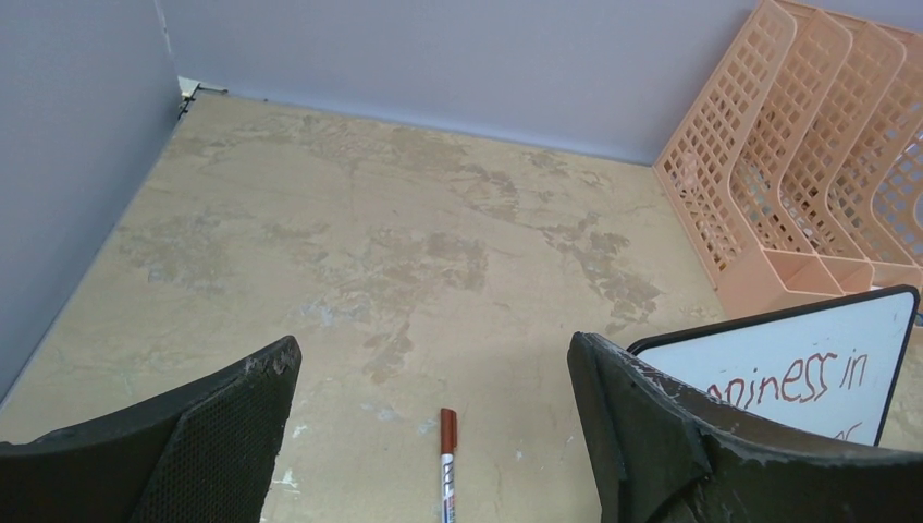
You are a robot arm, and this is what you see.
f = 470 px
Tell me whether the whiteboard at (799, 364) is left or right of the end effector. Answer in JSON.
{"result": "right"}
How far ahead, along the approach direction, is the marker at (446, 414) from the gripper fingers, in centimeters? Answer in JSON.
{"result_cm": 10.3}
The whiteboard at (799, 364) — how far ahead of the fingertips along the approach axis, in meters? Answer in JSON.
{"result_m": 0.096}
